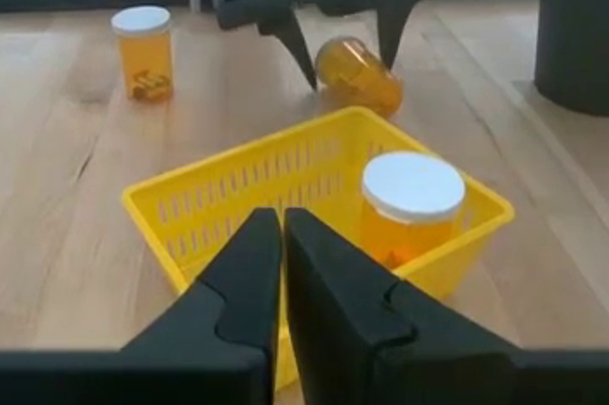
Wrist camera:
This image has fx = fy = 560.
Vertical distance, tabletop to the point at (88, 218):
0 centimeters
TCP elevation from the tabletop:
16 centimeters
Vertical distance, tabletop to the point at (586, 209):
0 centimeters
